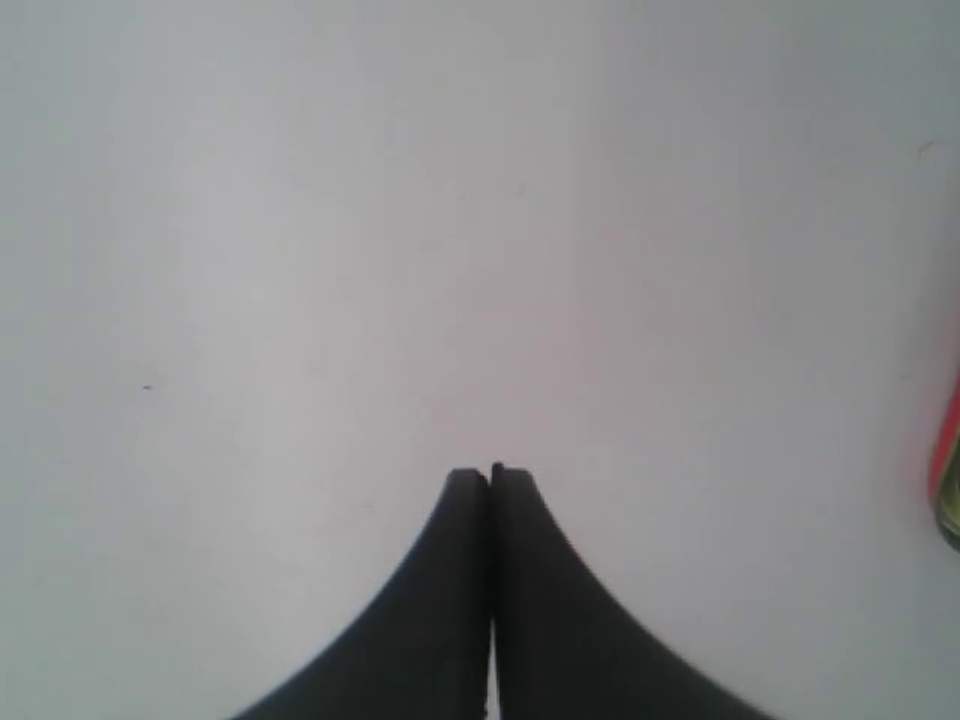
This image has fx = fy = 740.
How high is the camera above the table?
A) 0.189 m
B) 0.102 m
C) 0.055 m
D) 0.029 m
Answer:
A)
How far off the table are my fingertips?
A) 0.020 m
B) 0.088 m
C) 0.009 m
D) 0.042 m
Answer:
B)
